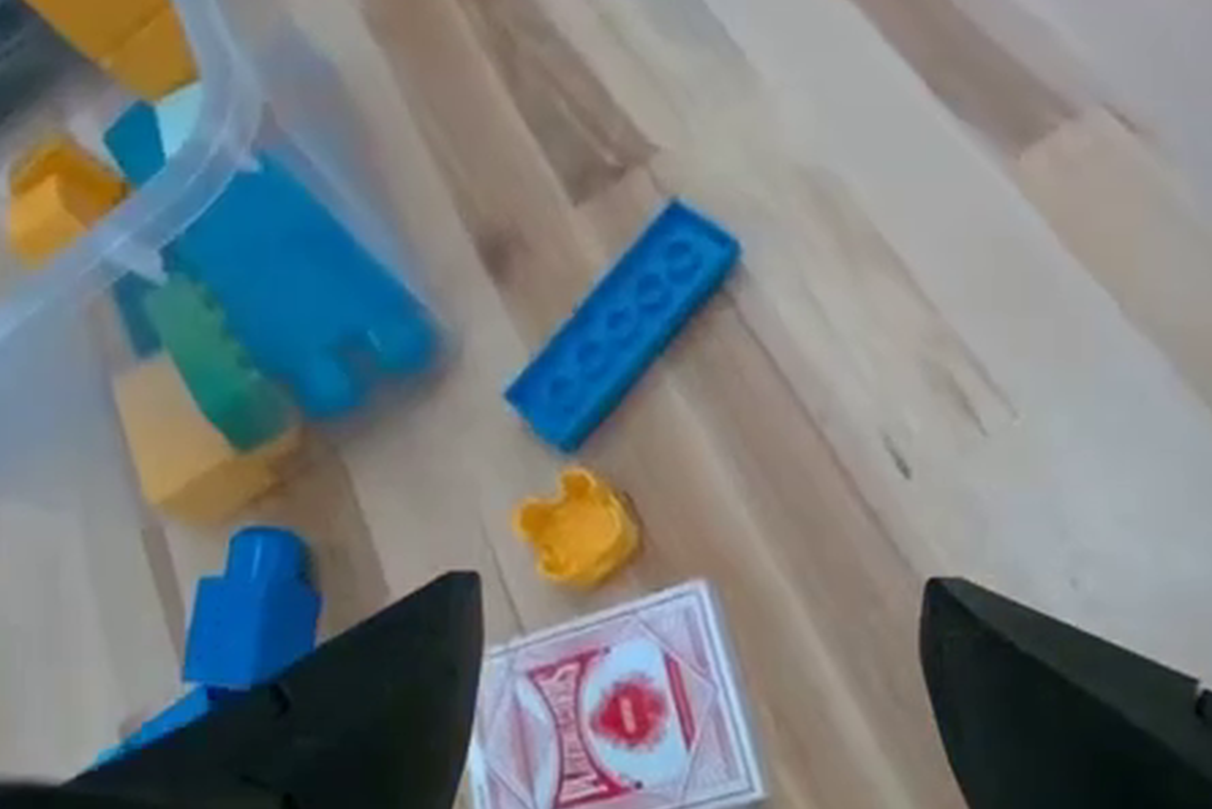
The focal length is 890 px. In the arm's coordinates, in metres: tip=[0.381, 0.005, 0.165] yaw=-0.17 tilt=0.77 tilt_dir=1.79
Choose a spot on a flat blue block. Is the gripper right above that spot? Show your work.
Flat blue block: pixel (622, 320)
Spot straight below the gripper: (861, 707)
Offset right in the picture ≈ -0.071 m
Offset up in the picture ≈ 0.136 m
Picture right, in the arm's axes = (cos(yaw), sin(yaw)) = (cos(-0.17), sin(-0.17)) = (0.986, -0.169)
Picture up, in the arm's axes = (-sin(yaw), cos(yaw)) = (0.169, 0.986)
Move = offset right · picture right + offset up · picture up = -0.071 · (0.986, -0.169) + 0.136 · (0.169, 0.986) = (-0.047, 0.146) m
Goal = tip + move = (0.381, 0.005) + (-0.047, 0.146) = (0.334, 0.151) m
Distance to move = √((-0.047)² + 0.146²) = 0.153 m
Lined up (within 0.02 m)? 0.153 ≥ 0.02, so no
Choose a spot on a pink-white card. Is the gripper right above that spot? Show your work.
Pink-white card: pixel (619, 723)
Spot straight below the gripper: (861, 707)
Offset right in the picture ≈ -0.070 m
Offset up in the picture ≈ -0.004 m
Picture right, in the arm's axes = (cos(yaw), sin(yaw)) = (cos(-0.17), sin(-0.17)) = (0.986, -0.169)
Picture up, in the arm's axes = (-sin(yaw), cos(yaw)) = (0.169, 0.986)
Move = offset right · picture right + offset up · picture up = -0.070 · (0.986, -0.169) + (-0.004) · (0.169, 0.986) = (-0.070, 0.008) m
Goal = tip + move = (0.381, 0.005) + (-0.070, 0.008) = (0.311, 0.013) m
Distance to move = √((-0.070)² + 0.008²) = 0.070 m
Lined up (within 0.02 m)? 0.070 ≥ 0.02, so no
